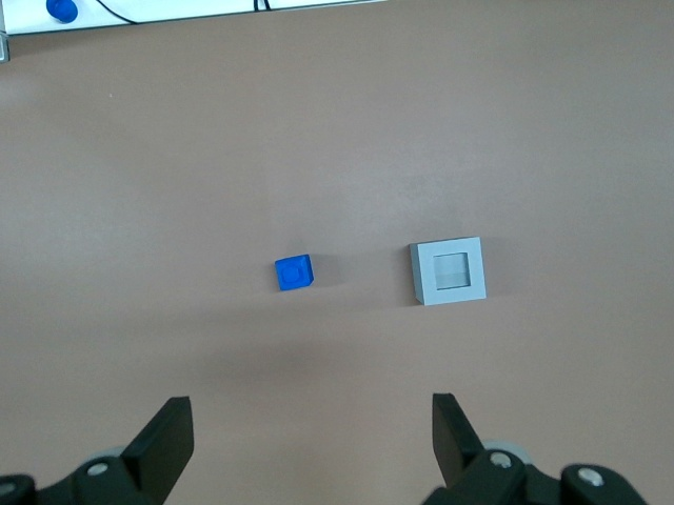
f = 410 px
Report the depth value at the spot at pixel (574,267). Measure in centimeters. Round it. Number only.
66
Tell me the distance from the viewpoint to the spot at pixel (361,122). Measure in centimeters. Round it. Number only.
66
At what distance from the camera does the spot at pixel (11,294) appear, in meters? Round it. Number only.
0.68
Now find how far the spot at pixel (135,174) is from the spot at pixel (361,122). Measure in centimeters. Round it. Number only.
38
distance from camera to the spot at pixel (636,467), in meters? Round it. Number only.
0.67
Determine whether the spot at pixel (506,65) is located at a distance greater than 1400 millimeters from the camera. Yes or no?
no
